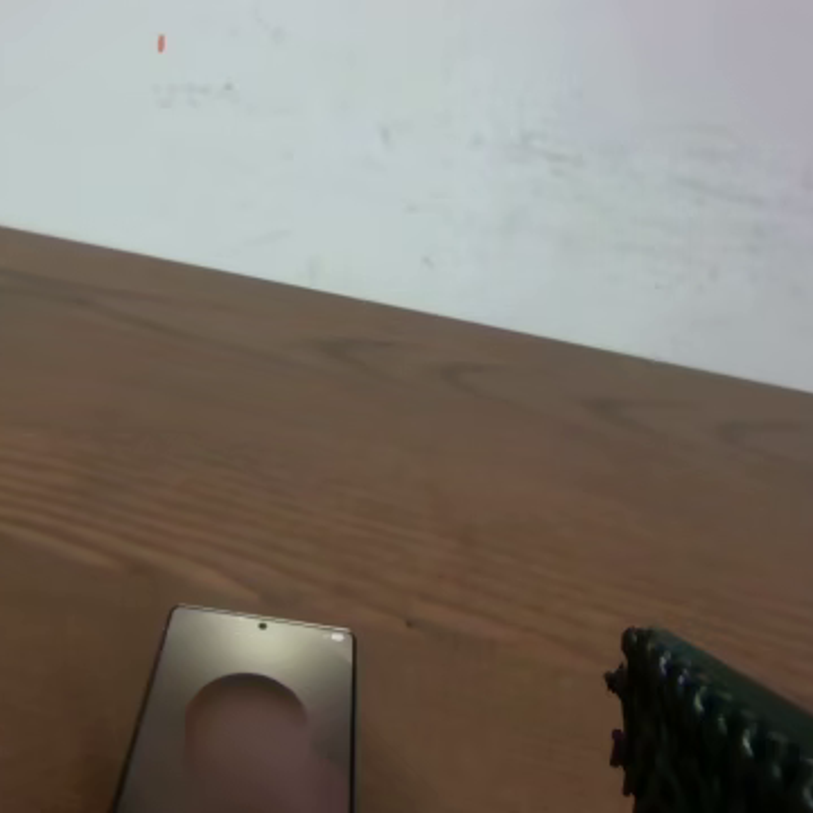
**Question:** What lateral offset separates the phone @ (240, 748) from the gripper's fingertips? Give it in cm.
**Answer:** Estimate: 2.0 centimetres to the left.

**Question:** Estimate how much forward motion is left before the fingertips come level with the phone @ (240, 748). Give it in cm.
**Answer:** 10.8 centimetres or so.

